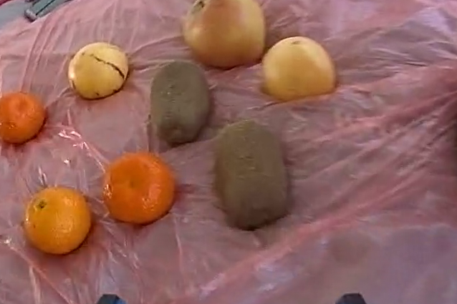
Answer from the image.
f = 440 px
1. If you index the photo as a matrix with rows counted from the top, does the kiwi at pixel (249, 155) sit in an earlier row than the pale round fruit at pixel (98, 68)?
No.
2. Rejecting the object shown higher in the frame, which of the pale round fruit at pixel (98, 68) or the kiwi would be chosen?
The kiwi.
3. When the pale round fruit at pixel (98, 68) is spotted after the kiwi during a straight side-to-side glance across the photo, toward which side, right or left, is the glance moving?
Left.
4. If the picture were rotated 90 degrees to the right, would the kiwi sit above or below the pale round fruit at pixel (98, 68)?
Below.
